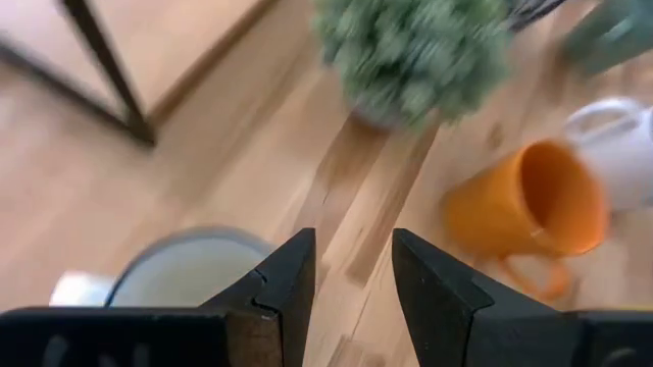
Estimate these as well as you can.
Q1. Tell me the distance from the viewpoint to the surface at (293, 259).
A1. Somewhere near 8.0 centimetres.

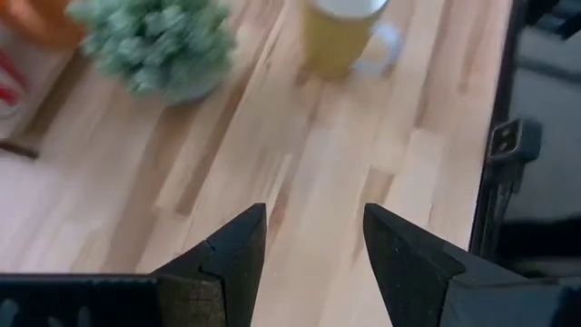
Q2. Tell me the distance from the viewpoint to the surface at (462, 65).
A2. Somewhere near 40.3 centimetres.

